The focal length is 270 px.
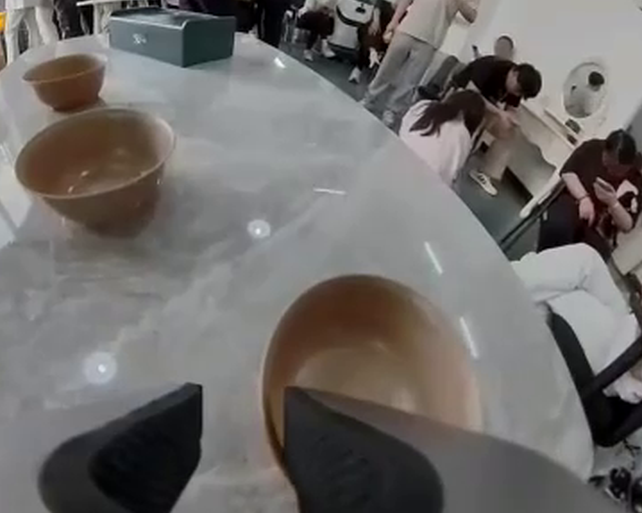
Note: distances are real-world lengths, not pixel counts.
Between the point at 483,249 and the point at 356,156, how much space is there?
196mm

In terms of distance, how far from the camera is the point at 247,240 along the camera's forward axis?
20.3 cm

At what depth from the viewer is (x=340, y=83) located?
9.951 ft

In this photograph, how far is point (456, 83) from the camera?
2.089m

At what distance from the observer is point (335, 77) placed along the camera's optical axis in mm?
3116

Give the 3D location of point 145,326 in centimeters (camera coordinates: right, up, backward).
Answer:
(-10.3, -4.4, -13.6)

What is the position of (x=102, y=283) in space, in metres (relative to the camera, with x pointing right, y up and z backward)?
(-0.140, -0.019, -0.136)

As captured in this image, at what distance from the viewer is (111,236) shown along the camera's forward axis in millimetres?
157

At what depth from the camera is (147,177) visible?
0.144 meters

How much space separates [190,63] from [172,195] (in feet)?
1.186

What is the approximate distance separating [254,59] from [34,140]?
509mm

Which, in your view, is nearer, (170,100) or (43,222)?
(43,222)

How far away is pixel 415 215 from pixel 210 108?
291mm

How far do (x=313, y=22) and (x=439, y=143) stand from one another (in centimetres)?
342.2

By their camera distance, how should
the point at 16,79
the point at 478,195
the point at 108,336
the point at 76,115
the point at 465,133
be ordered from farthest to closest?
1. the point at 478,195
2. the point at 465,133
3. the point at 16,79
4. the point at 76,115
5. the point at 108,336

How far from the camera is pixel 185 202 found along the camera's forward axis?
0.660ft

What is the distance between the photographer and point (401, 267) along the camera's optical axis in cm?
25.1

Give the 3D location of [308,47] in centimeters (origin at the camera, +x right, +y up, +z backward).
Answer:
(-1.5, 304.7, -340.5)

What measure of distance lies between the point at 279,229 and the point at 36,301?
7.49 inches

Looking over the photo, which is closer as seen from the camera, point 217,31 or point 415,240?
point 415,240

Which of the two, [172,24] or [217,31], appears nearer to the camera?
[172,24]

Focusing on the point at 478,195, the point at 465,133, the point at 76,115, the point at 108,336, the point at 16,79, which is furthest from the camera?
the point at 478,195

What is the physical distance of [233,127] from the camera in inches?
11.57
